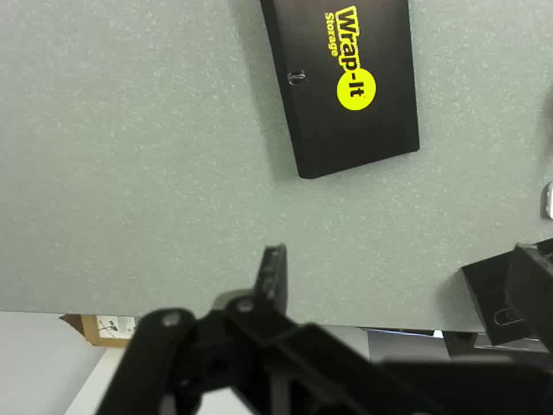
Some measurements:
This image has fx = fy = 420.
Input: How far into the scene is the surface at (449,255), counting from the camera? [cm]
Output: 64.9 cm
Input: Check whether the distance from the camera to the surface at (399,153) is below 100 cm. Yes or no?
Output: Yes
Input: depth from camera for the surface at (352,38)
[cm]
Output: 49.8 cm
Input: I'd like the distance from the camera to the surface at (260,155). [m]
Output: 0.623 m
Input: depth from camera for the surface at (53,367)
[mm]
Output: 1007 mm
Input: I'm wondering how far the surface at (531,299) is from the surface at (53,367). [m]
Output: 1.102 m
